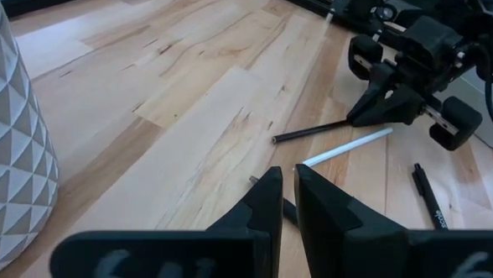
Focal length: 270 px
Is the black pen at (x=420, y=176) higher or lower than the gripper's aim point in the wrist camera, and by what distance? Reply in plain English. Approximately 9.8 cm down.
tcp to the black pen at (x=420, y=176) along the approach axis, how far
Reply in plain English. 17.1 cm more.
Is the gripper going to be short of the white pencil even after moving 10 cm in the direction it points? Yes.
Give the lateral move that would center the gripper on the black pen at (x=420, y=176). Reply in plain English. That's 16.8 cm to the right.
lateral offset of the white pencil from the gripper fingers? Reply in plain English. 10.7 cm to the right.
